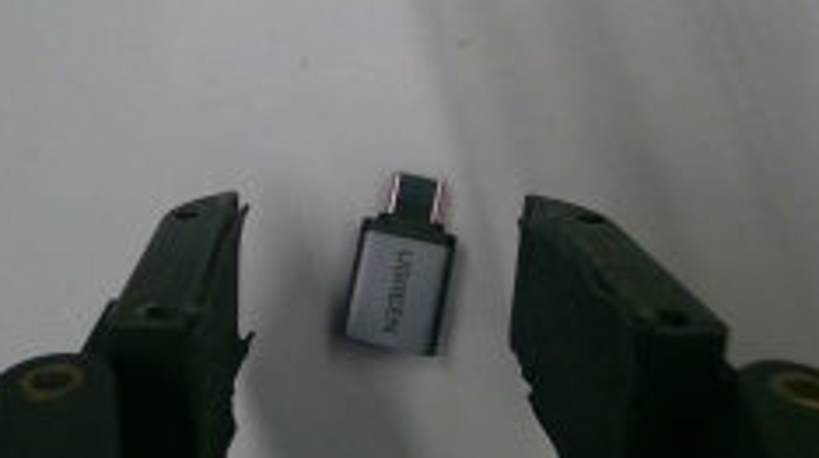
### Ignore everything else; how wide is the small dark adapter?
13 millimeters.

### Along its longest axis, how long is the small dark adapter?
26 millimeters.

